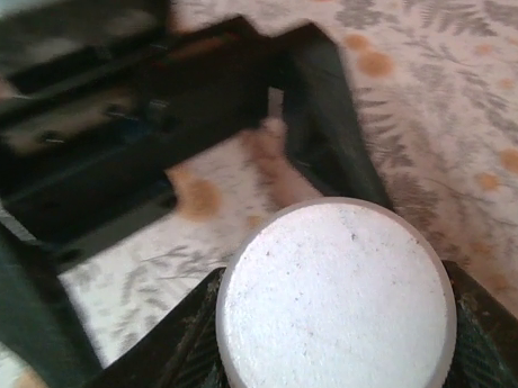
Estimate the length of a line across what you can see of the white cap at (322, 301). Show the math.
Physical span: about 3.7 cm
Endpoints: (219, 301), (453, 301)
Span in pixels = 453 - 219 = 234 px
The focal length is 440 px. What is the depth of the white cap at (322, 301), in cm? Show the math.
Depth = focal length * physical span / span in pixels = 440 * 3.7 / 234 = 7.0 cm
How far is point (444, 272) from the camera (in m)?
0.073
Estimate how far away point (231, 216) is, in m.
0.359
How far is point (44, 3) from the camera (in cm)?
8.2
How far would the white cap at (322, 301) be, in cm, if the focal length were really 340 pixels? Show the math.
Depth = focal length * physical span / span in pixels = 340 * 3.7 / 234 = 5.4 cm
